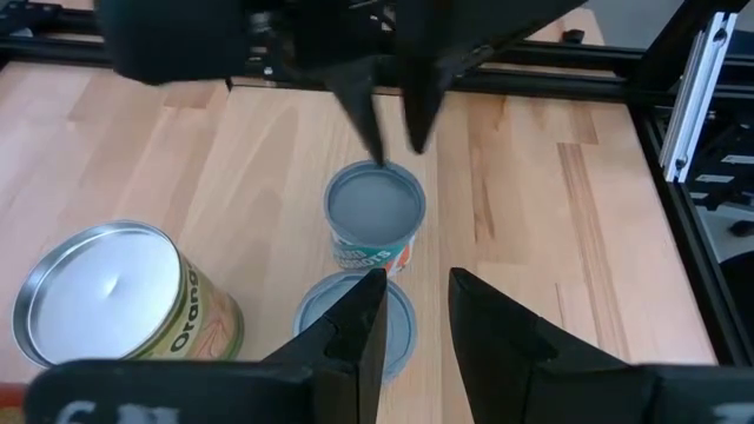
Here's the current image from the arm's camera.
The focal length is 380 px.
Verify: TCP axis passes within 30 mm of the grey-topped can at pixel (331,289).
No
